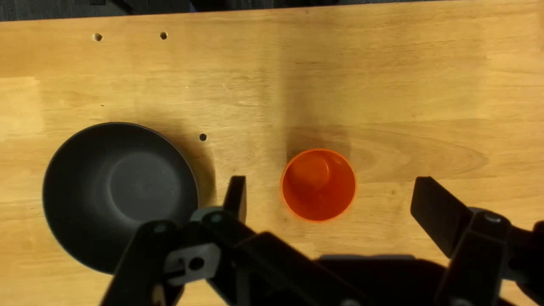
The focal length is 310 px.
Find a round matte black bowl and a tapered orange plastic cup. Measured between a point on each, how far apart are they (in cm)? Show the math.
Round matte black bowl: pixel (120, 184), depth ≈ 39.8 cm
Tapered orange plastic cup: pixel (318, 177), depth ≈ 39.8 cm
Offset in the image plane ≈ 25.3 cm
Depth offset = 39.8 − 39.8 = 0.0 cm
Total distance = √(offset in the image plane² + depth offset²) = √(25.3² + 0.0²) = 25.3 cm
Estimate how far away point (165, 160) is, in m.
0.395
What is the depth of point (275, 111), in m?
0.392
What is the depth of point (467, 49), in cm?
38.2
